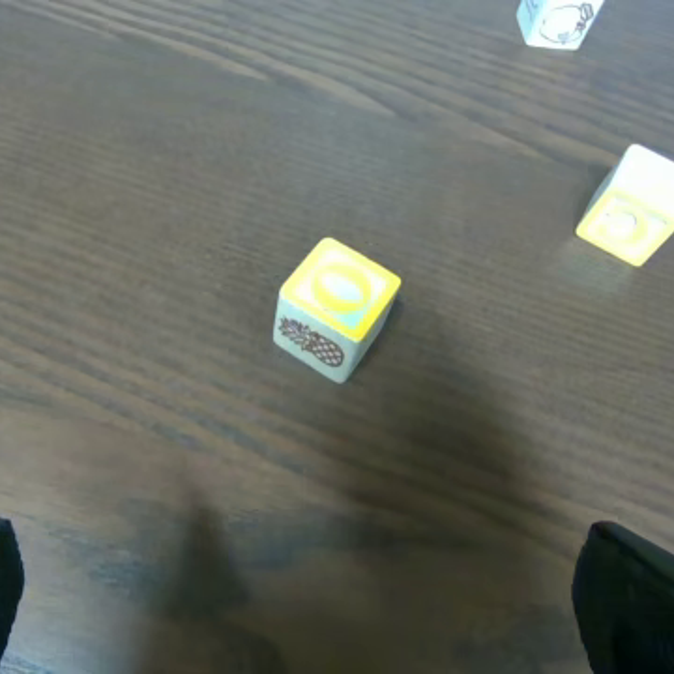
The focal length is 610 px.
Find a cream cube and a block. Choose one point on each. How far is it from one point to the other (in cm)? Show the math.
Cream cube: at (564, 27), depth ≈ 31.3 cm
Block: at (339, 289), depth ≈ 19.2 cm
Difference in the image plane ≈ 19.3 cm
Depth difference = 31.3 − 19.2 = 12.1 cm
Distance = √(difference in the image plane² + depth difference²) = √(19.3² + 12.1²) = 22.8 cm
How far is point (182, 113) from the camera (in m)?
0.269
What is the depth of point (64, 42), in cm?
28.5
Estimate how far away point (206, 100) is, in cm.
27.5
